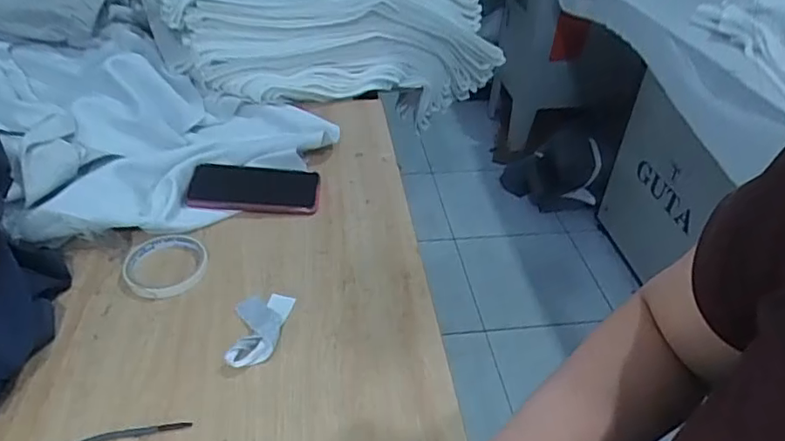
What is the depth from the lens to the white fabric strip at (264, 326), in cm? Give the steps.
Edge pixels: (272, 293), (239, 368)
Physical size parallel to the image plane ≈ 8.1 cm
Size in pixels = √((272 - 239)² + (368 - 293)²) = 82 px
Focal length ≈ 560 px
Depth = focal length · physical size / size in pixels = 560 · 8.1 / 82 = 55.3 cm
